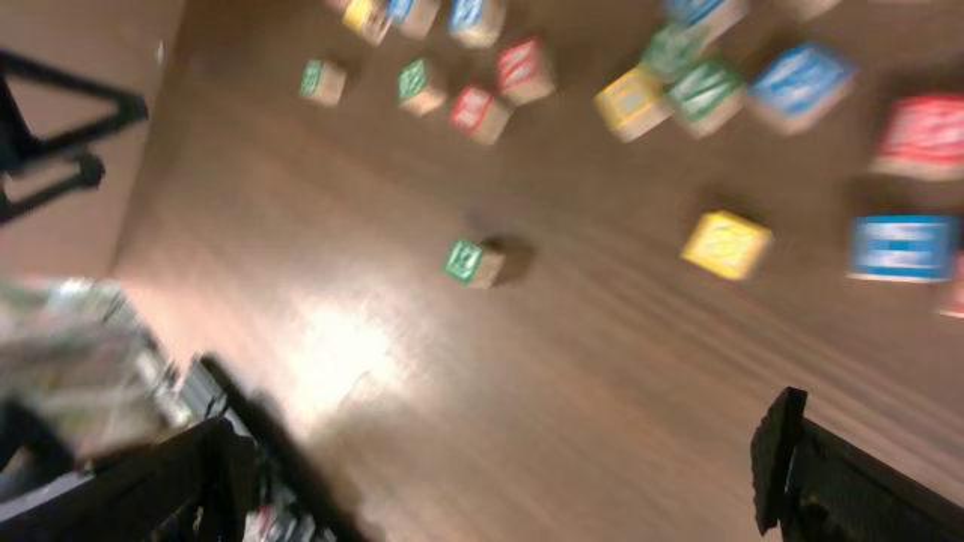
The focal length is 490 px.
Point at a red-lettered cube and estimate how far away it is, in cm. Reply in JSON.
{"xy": [527, 74], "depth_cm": 36.6}
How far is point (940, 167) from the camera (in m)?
0.236
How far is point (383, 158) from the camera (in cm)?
48.5
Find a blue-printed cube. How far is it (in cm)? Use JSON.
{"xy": [906, 246], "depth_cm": 23.6}
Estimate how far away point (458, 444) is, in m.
0.407
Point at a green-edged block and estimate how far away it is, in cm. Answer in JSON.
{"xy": [711, 82], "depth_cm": 29.3}
